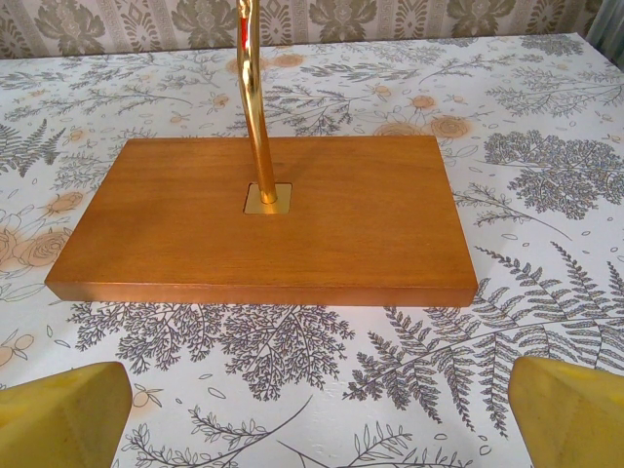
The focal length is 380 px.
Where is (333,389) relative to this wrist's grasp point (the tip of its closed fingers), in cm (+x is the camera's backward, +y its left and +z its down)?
(-7.2, -0.7, 3.2)

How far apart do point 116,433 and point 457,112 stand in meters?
0.31

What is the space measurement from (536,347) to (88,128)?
0.35 meters

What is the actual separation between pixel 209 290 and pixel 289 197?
0.229ft

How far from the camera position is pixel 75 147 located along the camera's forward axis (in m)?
0.29

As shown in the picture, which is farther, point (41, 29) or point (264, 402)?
point (41, 29)

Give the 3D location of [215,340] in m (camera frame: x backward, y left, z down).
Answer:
(-0.182, 0.047, 0.051)

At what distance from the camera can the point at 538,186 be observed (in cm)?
24.5

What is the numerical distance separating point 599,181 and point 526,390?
8.72 inches

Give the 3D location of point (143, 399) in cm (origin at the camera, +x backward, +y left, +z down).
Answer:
(-16.5, 7.5, 7.3)

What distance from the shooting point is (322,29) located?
402mm

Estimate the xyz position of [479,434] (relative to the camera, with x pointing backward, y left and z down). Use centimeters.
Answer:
(-15.2, -6.6, 8.1)

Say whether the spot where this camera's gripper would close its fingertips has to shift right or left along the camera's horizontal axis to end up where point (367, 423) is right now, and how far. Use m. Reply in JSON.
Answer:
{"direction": "right", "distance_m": 0.020}

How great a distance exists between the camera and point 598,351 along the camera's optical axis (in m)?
0.17

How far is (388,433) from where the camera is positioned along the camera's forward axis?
0.15 meters

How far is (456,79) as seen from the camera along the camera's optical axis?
339 mm

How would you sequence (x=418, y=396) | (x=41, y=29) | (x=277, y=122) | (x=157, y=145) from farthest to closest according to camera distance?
(x=41, y=29)
(x=277, y=122)
(x=157, y=145)
(x=418, y=396)

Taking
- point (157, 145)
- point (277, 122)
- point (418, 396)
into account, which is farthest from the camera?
point (277, 122)

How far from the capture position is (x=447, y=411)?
6.22 inches

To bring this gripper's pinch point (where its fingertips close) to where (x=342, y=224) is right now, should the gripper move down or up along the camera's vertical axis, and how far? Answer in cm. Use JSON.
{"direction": "up", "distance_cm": 4.0}

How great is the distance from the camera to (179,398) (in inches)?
6.50

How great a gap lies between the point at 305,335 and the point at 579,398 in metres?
0.13

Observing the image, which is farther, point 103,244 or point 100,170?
point 100,170

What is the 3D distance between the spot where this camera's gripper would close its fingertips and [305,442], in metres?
0.08

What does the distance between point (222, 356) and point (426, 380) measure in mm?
93

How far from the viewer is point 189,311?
0.19m

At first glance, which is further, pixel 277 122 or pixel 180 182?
pixel 277 122
